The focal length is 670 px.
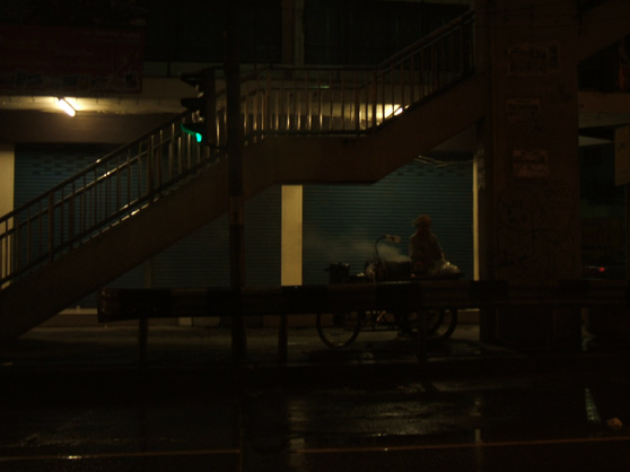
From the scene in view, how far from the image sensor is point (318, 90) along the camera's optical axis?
33.6 ft

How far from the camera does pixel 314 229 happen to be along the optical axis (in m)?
13.7

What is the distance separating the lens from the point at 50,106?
12346 millimetres

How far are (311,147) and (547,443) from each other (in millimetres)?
5800

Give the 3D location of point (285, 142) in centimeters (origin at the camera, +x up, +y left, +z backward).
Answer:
(141, 45, -1015)

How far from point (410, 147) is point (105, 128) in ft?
20.3

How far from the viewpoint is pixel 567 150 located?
34.7 feet

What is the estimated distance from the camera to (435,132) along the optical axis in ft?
34.6

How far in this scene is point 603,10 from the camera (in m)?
10.6

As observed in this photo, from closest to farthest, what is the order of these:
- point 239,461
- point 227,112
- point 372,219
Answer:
1. point 239,461
2. point 227,112
3. point 372,219

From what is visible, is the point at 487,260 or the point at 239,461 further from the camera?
the point at 487,260

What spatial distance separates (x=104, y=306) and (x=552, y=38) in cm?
788

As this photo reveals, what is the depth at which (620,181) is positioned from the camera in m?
10.5

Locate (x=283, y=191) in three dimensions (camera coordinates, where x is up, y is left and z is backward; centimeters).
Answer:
(90, 62, -1350)

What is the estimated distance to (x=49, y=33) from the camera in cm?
1157

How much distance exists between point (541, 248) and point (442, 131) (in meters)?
2.41

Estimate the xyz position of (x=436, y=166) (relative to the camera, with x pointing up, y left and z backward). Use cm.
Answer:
(145, -253, -1398)

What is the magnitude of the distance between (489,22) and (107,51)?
6455 mm

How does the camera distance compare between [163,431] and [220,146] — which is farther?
[220,146]

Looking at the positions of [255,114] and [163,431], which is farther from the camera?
[255,114]

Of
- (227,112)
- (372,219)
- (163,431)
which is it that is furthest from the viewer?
(372,219)

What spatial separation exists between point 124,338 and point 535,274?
707cm

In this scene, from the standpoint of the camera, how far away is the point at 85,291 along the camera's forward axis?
31.9 ft
